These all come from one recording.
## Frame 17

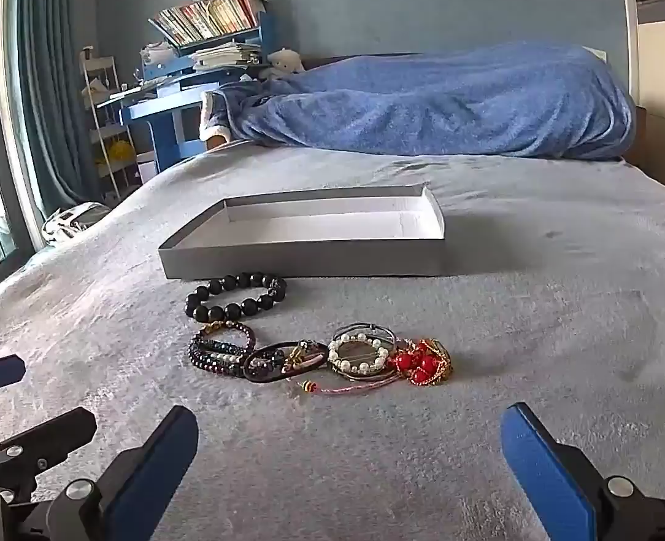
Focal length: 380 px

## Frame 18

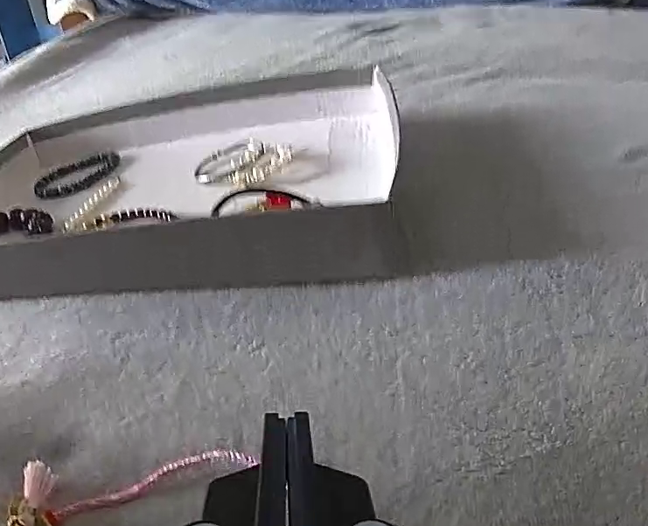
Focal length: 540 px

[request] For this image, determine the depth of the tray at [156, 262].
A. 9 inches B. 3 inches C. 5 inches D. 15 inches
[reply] A
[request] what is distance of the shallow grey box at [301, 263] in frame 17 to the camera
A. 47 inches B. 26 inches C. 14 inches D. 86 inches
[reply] C
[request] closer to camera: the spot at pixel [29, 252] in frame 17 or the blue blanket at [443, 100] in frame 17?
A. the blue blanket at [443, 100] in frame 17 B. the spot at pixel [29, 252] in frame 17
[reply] A
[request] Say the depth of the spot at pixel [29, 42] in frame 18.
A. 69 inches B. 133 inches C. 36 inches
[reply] A
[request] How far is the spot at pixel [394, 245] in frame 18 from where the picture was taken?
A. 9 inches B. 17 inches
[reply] A
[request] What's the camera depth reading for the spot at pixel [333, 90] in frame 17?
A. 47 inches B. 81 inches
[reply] A
